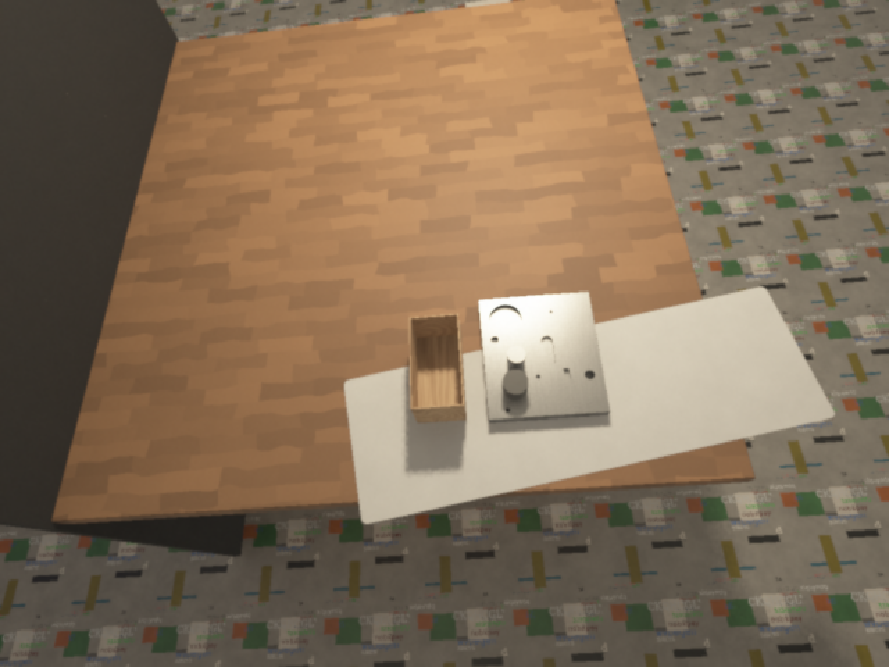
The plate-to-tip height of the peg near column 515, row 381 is 2.7 cm.
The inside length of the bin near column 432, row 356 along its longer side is 14.1 cm.
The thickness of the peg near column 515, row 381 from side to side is 3.8 cm.
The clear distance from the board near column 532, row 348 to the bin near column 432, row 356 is 3.3 cm.
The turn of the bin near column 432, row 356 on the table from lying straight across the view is 87°.
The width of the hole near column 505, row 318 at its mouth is 5.3 cm.
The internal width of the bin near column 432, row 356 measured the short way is 7.2 cm.
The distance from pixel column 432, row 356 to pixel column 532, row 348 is 15.9 cm.
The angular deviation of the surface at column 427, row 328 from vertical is 0°.
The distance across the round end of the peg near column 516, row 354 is 2.8 cm.
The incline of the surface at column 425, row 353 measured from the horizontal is 0°.
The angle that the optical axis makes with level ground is 64°.
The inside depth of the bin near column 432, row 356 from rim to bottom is 7.0 cm.
